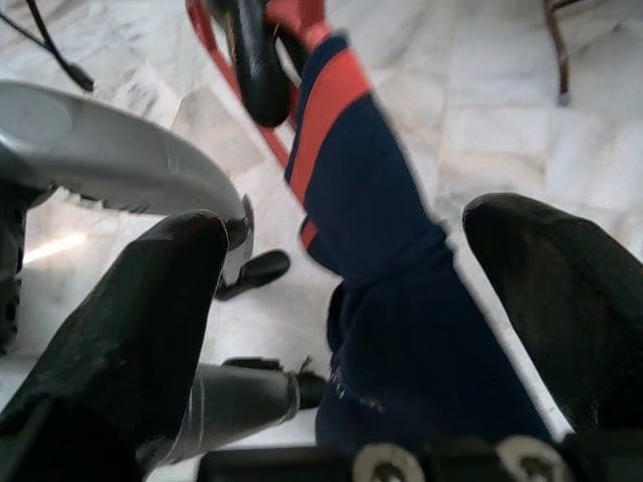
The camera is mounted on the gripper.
Query: How far apart, point to point, are point column 520, row 231 and point column 404, row 72, in centimetres?
Result: About 109 centimetres
Query: What's the depth of point column 520, row 231 in this frame, in centimetres?
Result: About 8 centimetres
Query: What's the z-distance of point column 404, row 72 from the camera, in centimetres?
Result: About 107 centimetres
Query: Which is more close to camera, point column 563, row 101 or point column 496, row 274?
Result: Point column 496, row 274
Query: Distance from point column 563, row 195 to point column 611, row 99, in centimetres?
Result: About 28 centimetres
Query: Distance of point column 579, row 117 from the lens, in centimetres?
Result: About 95 centimetres
Query: What's the z-distance of point column 611, row 99 from the camera, in centimetres?
Result: About 95 centimetres
Query: From this vantage point, how far off is point column 563, row 195, in centimetres?
Result: About 89 centimetres
